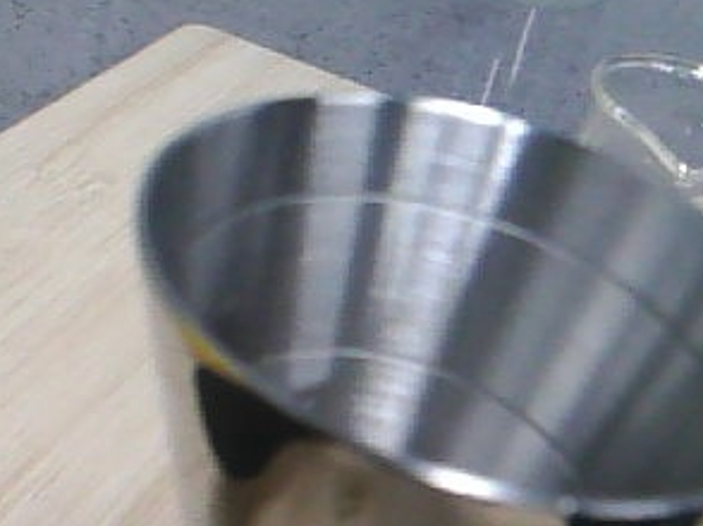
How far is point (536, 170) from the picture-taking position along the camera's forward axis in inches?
3.96

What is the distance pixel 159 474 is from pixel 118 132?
13.1 centimetres

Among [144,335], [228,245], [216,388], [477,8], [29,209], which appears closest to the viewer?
[216,388]

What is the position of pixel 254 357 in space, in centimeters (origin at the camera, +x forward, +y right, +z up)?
(9.5, -0.8, -0.8)

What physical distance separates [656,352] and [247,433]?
3.8 centimetres

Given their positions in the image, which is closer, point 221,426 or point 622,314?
point 221,426

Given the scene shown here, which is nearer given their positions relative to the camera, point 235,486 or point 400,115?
point 235,486

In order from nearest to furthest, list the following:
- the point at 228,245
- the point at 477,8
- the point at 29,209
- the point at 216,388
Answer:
1. the point at 216,388
2. the point at 228,245
3. the point at 29,209
4. the point at 477,8

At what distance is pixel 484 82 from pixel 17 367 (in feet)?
0.88

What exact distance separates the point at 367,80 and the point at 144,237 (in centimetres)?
36.4

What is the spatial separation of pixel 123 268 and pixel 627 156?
0.372ft

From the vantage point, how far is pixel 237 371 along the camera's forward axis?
6.8cm

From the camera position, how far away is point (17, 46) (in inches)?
15.51

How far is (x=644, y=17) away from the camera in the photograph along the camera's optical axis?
0.56 m

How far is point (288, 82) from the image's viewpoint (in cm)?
37.6

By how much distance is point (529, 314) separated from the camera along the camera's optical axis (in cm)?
10.2

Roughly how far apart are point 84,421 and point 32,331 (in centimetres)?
3.0

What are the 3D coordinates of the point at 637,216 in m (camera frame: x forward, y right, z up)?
(0.098, 0.023, 0.004)

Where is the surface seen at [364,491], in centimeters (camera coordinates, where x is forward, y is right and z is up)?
(6.8, 0.1, -1.3)

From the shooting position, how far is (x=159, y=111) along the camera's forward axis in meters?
0.34

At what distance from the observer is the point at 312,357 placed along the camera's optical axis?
99mm

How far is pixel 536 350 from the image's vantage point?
10.1 cm

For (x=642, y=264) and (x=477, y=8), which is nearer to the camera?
(x=642, y=264)
